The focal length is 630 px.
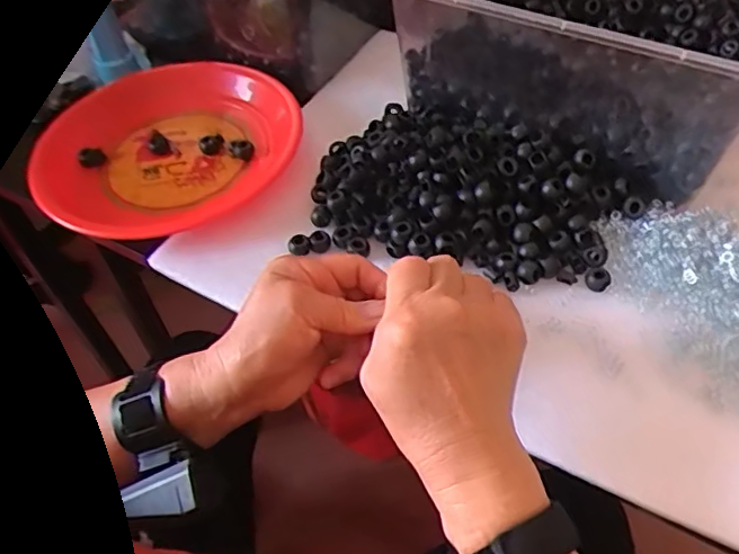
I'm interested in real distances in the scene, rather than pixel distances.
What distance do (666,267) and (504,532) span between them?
25.5 cm

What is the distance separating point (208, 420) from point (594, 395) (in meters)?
0.243

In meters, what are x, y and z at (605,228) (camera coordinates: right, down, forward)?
(0.182, -0.038, 0.486)

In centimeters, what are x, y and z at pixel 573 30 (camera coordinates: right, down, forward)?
(13.4, -16.2, 41.4)

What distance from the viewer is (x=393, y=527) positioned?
104.7cm

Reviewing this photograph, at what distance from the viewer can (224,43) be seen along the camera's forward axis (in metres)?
0.612

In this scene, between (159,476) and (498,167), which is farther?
(498,167)

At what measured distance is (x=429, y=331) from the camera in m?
0.314

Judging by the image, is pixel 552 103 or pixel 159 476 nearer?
pixel 159 476

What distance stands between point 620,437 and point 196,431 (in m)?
0.260

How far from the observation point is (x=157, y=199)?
1.724 ft

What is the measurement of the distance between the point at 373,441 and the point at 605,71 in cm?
69.4

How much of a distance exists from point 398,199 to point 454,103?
10.1 centimetres

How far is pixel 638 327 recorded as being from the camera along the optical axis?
435 mm

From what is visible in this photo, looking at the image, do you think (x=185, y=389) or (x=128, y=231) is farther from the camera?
(x=128, y=231)

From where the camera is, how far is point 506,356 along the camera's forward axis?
33.8cm

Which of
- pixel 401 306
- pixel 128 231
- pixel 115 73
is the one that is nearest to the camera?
pixel 401 306

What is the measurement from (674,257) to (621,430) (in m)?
0.144

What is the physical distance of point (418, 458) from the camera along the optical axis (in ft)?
1.059

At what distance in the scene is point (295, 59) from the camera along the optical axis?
596mm

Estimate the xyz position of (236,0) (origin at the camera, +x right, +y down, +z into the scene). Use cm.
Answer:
(-13.0, -26.9, 61.5)

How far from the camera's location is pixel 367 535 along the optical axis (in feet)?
3.449

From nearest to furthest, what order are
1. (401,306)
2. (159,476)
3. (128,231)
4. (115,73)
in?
(401,306) → (159,476) → (128,231) → (115,73)
